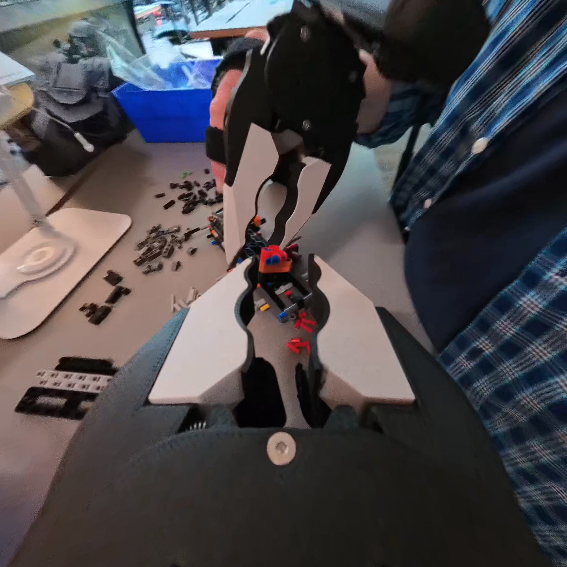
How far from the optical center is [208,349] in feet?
0.25

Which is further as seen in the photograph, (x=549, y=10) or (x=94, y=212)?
(x=94, y=212)

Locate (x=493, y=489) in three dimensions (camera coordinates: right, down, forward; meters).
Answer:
(0.041, 0.040, 0.047)

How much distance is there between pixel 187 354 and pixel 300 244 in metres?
0.28

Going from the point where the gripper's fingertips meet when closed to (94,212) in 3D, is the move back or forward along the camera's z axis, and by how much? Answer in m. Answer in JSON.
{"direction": "forward", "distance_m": 0.259}

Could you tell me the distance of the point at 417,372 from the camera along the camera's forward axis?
6.9 cm

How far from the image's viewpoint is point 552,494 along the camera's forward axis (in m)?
0.15

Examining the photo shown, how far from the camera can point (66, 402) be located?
0.23 metres

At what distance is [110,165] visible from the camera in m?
0.52

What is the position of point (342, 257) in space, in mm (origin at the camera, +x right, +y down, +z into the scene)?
(78, -35, 318)

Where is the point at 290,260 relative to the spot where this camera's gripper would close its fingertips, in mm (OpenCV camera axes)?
(5, -1, 15)

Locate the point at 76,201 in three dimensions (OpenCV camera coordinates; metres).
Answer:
(-0.385, -0.152, 0.444)

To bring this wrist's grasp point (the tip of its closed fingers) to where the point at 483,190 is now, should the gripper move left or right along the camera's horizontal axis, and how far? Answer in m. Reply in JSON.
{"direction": "right", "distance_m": 0.176}

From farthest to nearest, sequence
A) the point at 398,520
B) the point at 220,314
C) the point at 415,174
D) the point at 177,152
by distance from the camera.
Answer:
the point at 177,152 → the point at 415,174 → the point at 220,314 → the point at 398,520

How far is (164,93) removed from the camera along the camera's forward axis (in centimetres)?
46.9

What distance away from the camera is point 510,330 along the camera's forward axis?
0.522ft

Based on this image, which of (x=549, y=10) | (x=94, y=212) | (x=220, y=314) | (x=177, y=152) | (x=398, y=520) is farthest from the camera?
(x=177, y=152)

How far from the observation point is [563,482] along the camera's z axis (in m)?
0.14

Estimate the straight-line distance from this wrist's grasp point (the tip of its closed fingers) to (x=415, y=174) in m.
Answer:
0.26

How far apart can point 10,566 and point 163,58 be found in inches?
27.18

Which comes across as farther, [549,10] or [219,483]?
[549,10]

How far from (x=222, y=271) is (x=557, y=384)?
1.009ft

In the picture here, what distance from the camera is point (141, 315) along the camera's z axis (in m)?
0.29

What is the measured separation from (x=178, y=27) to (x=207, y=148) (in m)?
4.41

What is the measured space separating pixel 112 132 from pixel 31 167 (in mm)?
192

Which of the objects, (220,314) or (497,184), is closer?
(220,314)

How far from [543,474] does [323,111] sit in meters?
0.27
